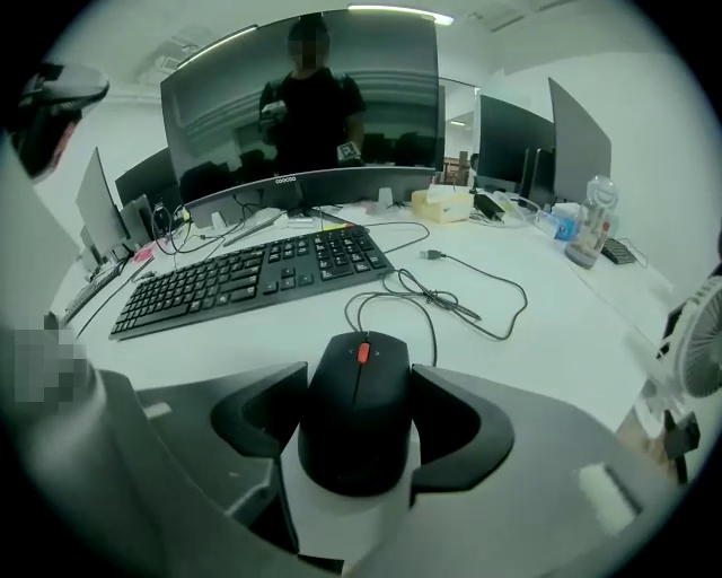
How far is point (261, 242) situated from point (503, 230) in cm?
56.9

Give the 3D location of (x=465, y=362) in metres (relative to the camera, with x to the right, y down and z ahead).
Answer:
(0.082, 0.064, 0.117)

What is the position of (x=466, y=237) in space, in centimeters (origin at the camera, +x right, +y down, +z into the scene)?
(20.9, -9.2, 30.4)

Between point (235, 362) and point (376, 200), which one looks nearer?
point (235, 362)

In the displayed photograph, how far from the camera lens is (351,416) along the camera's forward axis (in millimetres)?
74

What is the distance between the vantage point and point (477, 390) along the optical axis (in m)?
0.062

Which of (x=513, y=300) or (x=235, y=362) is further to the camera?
(x=513, y=300)

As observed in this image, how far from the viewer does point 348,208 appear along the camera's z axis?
0.429 metres

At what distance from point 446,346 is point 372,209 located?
397mm

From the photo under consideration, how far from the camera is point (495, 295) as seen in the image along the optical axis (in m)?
0.175

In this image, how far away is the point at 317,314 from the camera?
156 millimetres

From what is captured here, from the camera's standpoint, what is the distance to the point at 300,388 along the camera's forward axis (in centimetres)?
9.2

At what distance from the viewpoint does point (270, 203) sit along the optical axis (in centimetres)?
44.0

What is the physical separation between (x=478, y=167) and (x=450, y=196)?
473 mm

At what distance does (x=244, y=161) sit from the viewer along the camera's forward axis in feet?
0.877

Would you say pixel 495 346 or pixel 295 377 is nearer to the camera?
pixel 295 377

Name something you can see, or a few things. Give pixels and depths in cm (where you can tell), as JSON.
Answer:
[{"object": "black computer mouse", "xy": [358, 412], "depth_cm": 7.5}, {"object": "mouse cable", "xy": [452, 299]}, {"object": "black keyboard", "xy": [247, 278], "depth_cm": 17.7}, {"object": "white desk", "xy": [542, 338]}, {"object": "water bottle", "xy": [595, 220]}]

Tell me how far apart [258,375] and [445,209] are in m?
0.430
